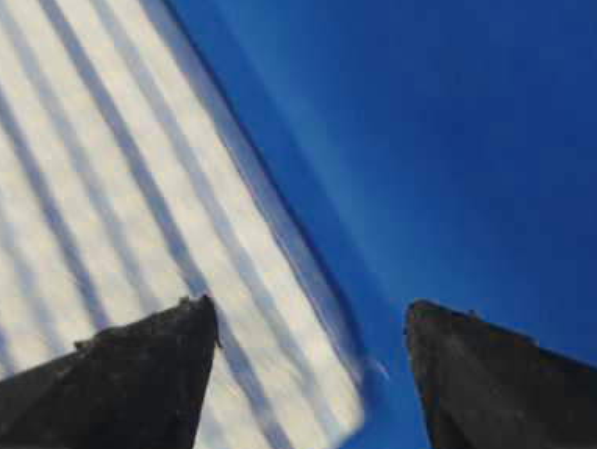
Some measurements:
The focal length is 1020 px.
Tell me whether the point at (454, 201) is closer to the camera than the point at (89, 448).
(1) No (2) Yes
1

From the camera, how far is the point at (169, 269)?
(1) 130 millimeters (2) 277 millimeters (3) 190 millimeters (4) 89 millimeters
2

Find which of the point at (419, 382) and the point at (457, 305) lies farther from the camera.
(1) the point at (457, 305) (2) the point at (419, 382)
1

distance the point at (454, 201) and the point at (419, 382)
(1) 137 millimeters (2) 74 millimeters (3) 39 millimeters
1

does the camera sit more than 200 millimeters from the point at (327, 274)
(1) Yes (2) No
1

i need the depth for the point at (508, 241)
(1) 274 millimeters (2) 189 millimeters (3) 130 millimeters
1

